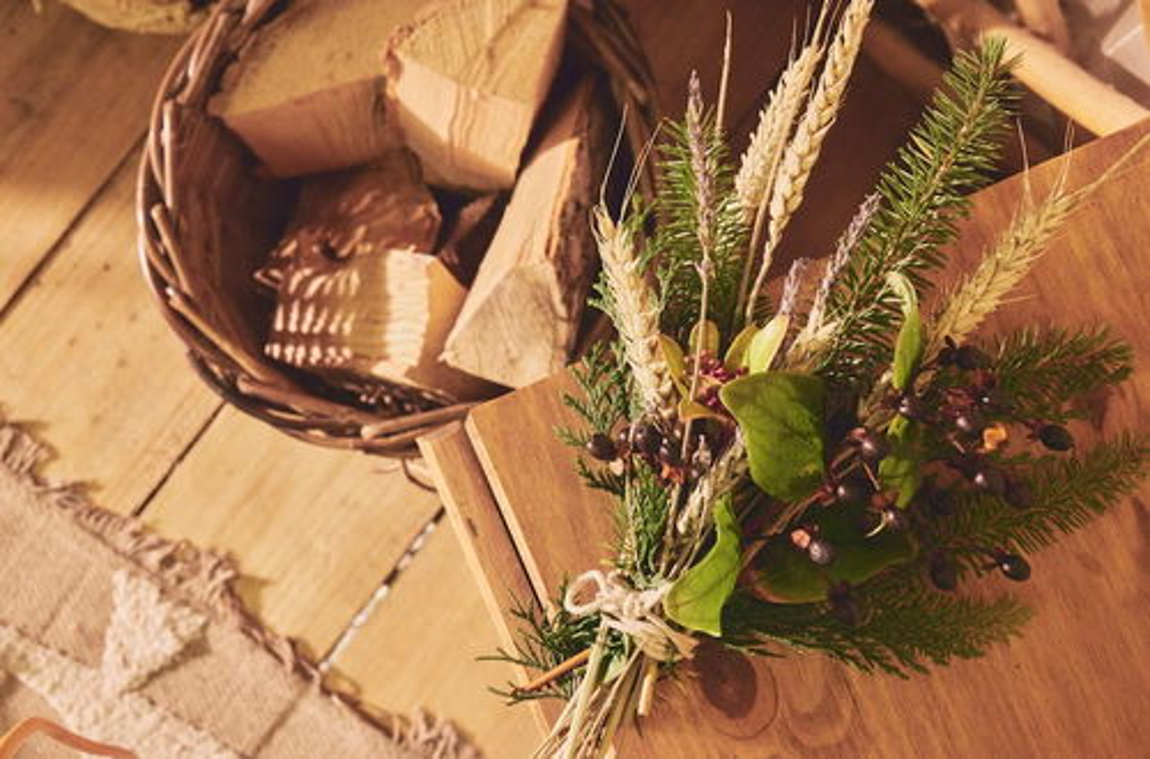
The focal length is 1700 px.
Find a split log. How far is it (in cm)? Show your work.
Location: (537, 256)
Opposite edges: (497, 380), (592, 86)
Apparent size = √((592 - 497)² + (380 - 86)²) = 309 px
Physical size ≈ 17.0 cm
Distance from the camera = focal length · physical size / apparent size = 1700 · 17.0 / 309 = 93.5 cm
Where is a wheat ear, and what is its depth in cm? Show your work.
Location: (771, 148)
Opposite edges: (737, 311), (824, 8)
Apparent size = √((824 - 737)² + (311 - 8)²) = 315 px
Physical size ≈ 12.8 cm
Distance from the camera = focal length · physical size / apparent size = 1700 · 12.8 / 315 = 69.1 cm
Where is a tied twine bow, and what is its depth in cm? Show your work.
Location: (629, 612)
Opposite edges: (576, 580), (693, 654)
Apparent size = √((693 - 576)² + (654 - 580)²) = 138 px
Physical size ≈ 5.7 cm
Distance from the camera = focal length · physical size / apparent size = 1700 · 5.7 / 138 = 70.2 cm
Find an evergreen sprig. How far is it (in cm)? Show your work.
Location: (921, 205)
Opposite edges: (838, 380), (999, 40)
Apparent size = √((999 - 838)² + (380 - 40)²) = 376 px
Physical size ≈ 15.6 cm
Distance from the camera = focal length · physical size / apparent size = 1700 · 15.6 / 376 = 70.5 cm
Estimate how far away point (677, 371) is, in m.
0.696
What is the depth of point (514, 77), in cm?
94.9
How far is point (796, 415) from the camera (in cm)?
67.2
